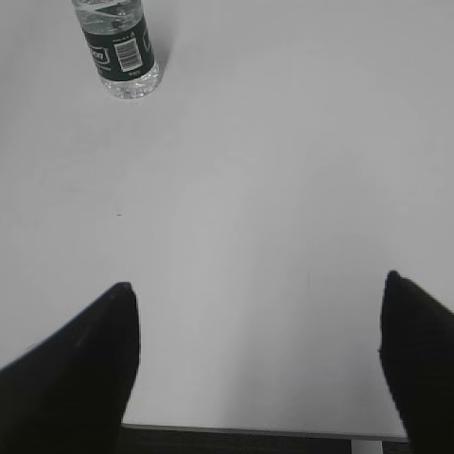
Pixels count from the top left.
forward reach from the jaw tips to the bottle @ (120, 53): 14.1 in
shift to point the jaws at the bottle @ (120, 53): left by 4.8 in, then up by 1.0 in
